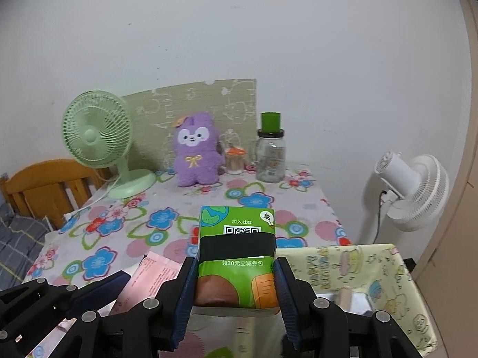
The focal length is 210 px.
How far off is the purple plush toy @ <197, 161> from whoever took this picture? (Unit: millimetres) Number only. 561
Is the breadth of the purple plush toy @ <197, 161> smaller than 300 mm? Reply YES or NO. YES
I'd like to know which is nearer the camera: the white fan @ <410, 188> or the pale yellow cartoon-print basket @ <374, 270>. pale yellow cartoon-print basket
